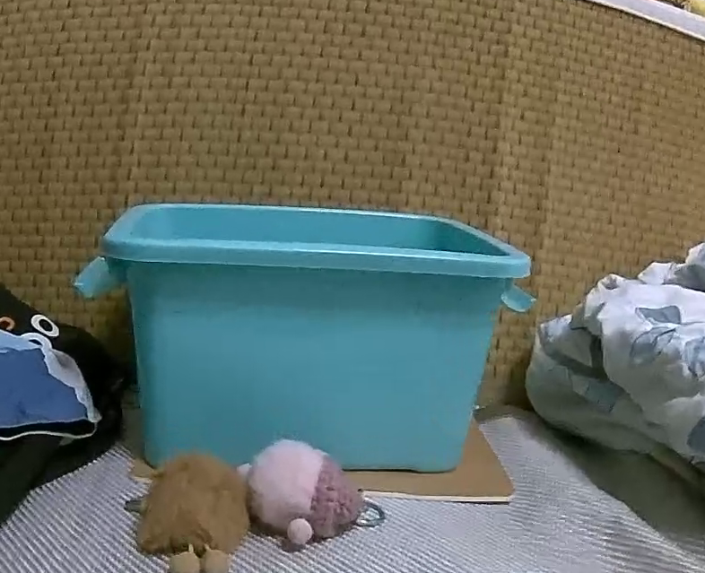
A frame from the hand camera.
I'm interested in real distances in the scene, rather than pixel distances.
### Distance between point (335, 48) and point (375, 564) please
44.8 centimetres

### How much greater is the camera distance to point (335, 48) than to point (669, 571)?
26.0 centimetres

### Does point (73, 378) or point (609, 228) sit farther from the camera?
Point (609, 228)

